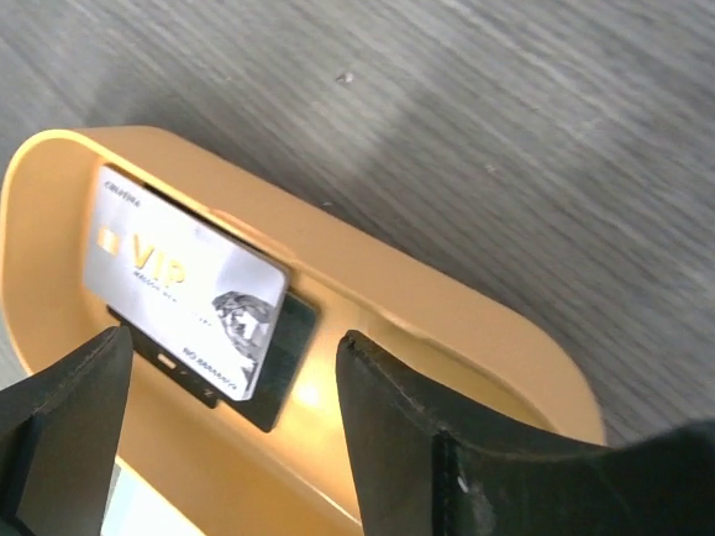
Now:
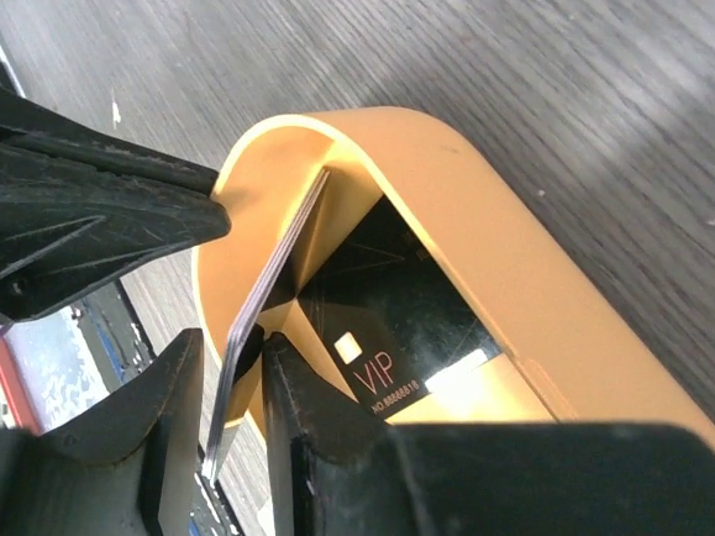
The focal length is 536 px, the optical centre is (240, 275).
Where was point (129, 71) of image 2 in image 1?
out of view
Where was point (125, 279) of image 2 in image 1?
out of view
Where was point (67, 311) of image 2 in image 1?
out of view
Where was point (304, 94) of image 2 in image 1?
hidden
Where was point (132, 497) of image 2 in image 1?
on the gripper
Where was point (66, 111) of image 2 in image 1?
out of view
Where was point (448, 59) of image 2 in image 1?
[164, 112]
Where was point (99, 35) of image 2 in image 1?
out of view
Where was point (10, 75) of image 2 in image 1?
out of view
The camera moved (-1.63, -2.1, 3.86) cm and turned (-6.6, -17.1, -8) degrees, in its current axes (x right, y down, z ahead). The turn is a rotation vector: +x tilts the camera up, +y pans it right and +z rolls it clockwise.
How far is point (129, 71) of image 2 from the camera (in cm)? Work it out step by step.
Same point in image 1: out of view, so can't triangulate
Depth ≈ 27.9 cm
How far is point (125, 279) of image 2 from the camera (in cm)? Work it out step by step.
Same point in image 1: out of view, so can't triangulate
Depth ≈ 35.7 cm
